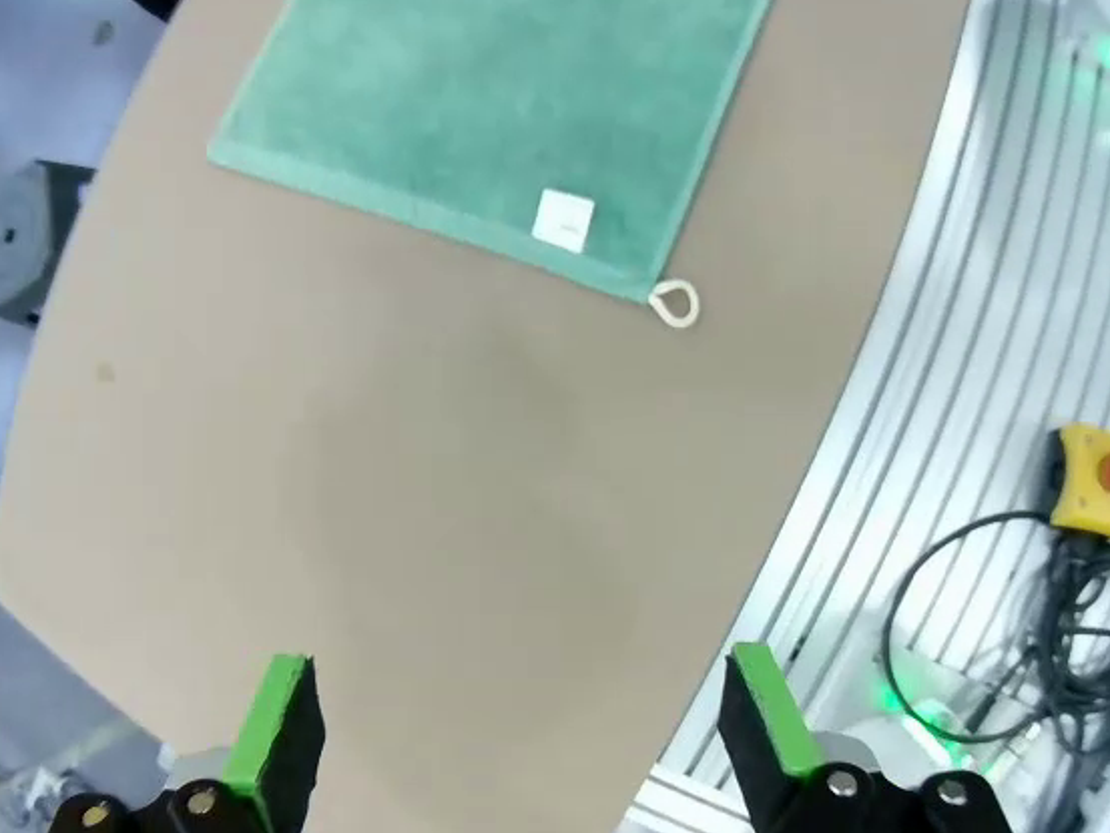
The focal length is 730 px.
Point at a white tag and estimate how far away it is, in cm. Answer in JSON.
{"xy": [565, 213], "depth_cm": 43.0}
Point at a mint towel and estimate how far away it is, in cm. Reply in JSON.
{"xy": [490, 111], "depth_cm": 43.7}
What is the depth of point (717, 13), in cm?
40.5
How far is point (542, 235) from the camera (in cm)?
43.4
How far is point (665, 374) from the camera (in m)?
0.425
